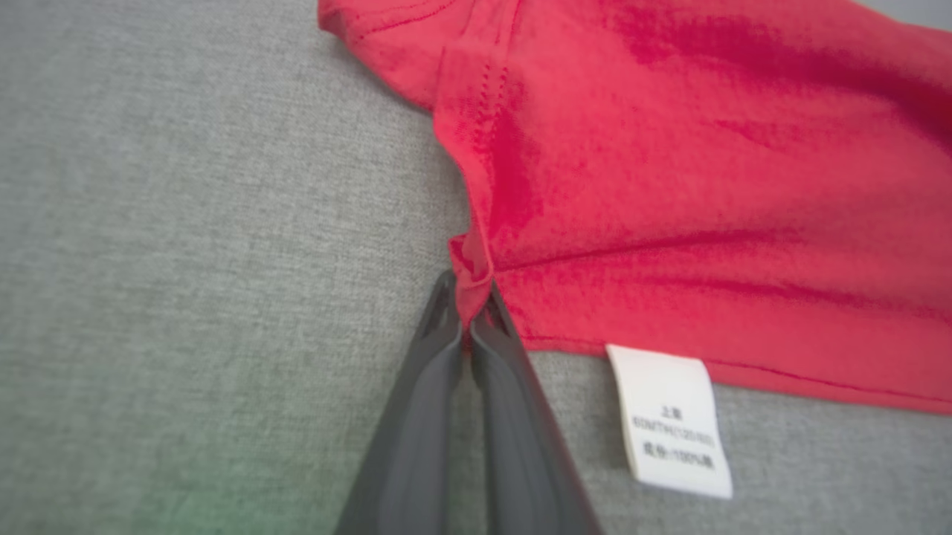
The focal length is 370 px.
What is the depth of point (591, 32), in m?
0.134
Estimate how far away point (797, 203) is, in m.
0.109
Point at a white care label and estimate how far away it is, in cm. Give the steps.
Pixel: (669, 420)
Opposite edges: (658, 353), (683, 491)
Span in pixels = √((683 - 658)² + (491 - 353)²) = 140 px
Real span ≈ 3.2 cm
Distance from the camera = focal length × real span / span in pixels = 370 × 3.2 / 140 = 8.5 cm
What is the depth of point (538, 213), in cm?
10.0
